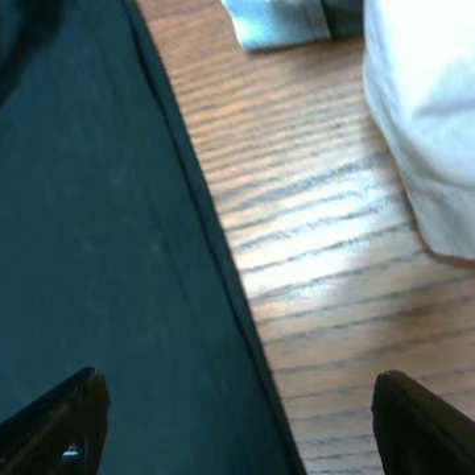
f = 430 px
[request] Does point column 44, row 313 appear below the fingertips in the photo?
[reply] no
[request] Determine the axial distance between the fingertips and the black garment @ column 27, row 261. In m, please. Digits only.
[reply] 0.105
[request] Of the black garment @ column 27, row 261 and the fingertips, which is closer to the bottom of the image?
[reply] the fingertips
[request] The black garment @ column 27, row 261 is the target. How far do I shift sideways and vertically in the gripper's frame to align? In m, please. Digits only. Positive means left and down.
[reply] [+0.100, +0.023]
